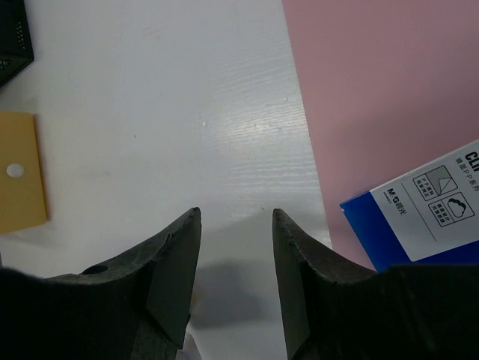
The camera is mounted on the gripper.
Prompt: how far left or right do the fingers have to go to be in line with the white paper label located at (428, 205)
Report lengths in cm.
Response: 11.7 centimeters to the right, approximately.

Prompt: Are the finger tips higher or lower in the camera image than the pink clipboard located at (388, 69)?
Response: The finger tips are lower in the camera image.

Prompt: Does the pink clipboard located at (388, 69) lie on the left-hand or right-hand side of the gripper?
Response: I'm going with right.

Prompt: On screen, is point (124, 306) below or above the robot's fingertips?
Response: Point (124, 306) appears below the robot's fingertips in the image.

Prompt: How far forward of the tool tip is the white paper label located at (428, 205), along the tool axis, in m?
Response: 0.021 meters ahead.

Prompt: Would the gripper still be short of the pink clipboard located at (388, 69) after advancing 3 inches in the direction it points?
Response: Yes.

